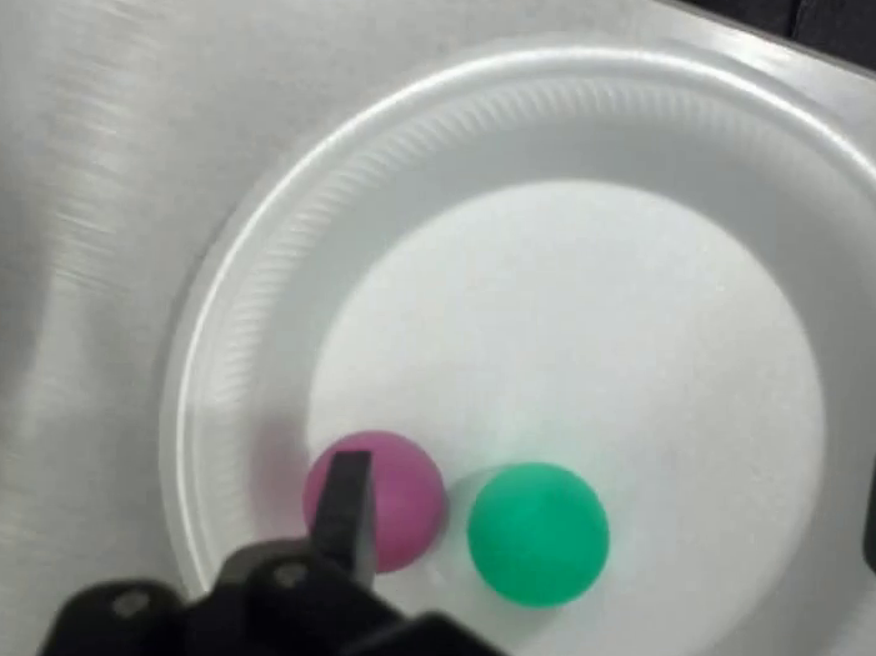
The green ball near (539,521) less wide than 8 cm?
yes
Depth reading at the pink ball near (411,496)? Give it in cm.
25 cm
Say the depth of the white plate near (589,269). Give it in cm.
27 cm
